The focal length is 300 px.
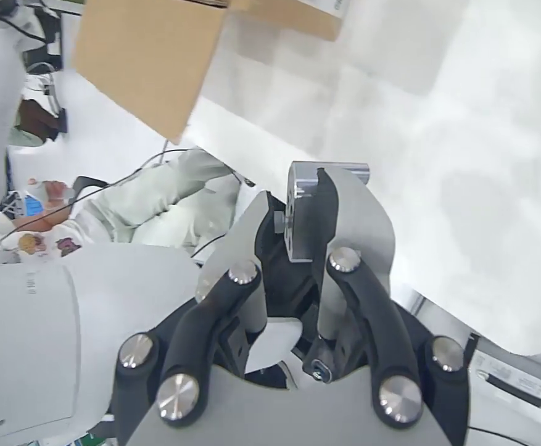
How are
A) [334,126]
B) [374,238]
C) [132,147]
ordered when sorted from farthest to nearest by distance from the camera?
[132,147] > [334,126] > [374,238]

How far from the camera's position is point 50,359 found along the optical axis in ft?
1.105

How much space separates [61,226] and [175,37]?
944 mm

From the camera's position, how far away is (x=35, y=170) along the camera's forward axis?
400.1cm

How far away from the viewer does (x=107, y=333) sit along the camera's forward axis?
374 mm

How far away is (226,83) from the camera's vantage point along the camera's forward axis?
1.609ft

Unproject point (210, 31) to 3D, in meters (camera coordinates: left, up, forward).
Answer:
(0.052, 0.160, 0.232)

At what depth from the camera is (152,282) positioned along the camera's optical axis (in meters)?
0.447

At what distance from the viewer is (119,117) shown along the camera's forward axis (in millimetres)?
2188

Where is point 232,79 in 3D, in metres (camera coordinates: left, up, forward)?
(0.068, 0.240, 0.476)

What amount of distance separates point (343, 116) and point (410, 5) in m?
0.139

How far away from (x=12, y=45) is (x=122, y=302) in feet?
1.667

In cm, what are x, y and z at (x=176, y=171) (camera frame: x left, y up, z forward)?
(31.1, 16.9, 98.3)

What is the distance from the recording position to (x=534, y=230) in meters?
0.242

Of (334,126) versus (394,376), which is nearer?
(394,376)

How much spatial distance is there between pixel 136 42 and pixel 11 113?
0.444m

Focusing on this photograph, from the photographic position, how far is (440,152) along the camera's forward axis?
282mm

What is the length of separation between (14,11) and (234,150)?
43.6 cm

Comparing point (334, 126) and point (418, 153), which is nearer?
point (418, 153)

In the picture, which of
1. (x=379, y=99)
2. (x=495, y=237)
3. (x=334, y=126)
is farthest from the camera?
(x=334, y=126)

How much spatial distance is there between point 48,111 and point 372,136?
12.067 feet

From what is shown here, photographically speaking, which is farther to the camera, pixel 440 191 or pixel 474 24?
pixel 440 191

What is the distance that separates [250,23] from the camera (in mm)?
415
